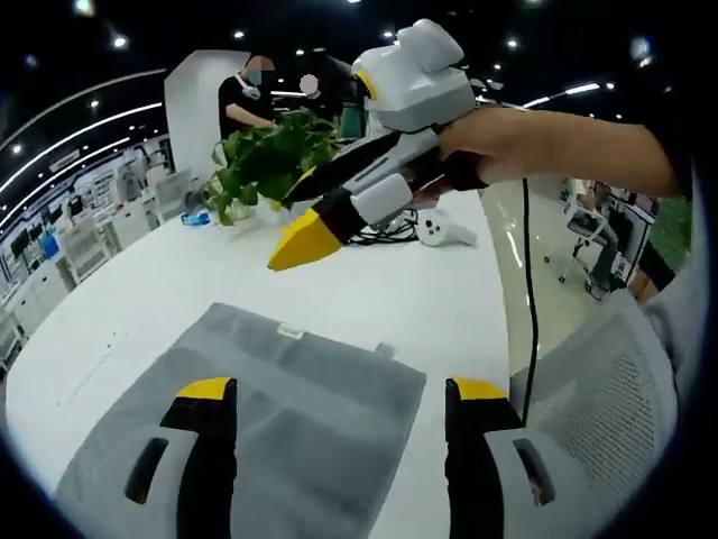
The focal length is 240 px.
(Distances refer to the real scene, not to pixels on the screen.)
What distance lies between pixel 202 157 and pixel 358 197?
328.7 cm

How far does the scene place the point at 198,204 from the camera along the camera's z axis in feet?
2.181

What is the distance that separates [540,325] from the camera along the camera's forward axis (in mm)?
1287

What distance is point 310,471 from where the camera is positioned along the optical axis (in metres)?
0.157

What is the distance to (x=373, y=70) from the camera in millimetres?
110

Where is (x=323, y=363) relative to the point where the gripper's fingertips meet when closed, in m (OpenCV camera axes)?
(-0.031, 0.054, 0.139)

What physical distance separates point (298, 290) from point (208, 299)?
0.561 ft

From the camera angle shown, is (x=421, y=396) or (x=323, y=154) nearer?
(x=421, y=396)

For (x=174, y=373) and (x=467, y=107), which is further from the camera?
(x=174, y=373)

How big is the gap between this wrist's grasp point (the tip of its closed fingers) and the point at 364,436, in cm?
12.3

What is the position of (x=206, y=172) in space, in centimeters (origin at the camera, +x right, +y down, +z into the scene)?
(-186.0, -129.3, 244.0)

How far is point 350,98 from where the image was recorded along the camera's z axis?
1.524 m

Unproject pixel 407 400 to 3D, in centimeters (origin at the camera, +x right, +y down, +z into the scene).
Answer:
(5.8, 13.2, 21.8)

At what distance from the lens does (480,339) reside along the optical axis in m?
0.274

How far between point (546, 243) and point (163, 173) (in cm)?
484.0

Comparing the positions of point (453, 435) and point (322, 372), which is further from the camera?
point (322, 372)

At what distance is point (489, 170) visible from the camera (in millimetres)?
140

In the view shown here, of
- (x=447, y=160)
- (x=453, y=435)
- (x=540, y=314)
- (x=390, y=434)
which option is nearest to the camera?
(x=453, y=435)

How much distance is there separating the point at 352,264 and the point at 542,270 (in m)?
2.259

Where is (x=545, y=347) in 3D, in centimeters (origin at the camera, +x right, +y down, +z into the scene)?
(128.4, 49.1, 113.3)

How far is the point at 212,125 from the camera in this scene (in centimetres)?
209.7

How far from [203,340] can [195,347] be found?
0.017 metres

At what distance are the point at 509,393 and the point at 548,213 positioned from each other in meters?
4.185

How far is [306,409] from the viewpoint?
0.214 metres

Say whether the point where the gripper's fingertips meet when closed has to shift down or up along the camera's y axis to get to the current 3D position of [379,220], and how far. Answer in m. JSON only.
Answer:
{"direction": "up", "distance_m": 0.082}

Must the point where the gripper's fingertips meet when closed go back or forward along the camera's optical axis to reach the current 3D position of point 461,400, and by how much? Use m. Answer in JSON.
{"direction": "back", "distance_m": 0.042}

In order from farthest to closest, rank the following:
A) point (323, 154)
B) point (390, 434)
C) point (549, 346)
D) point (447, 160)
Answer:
point (549, 346) → point (323, 154) → point (390, 434) → point (447, 160)
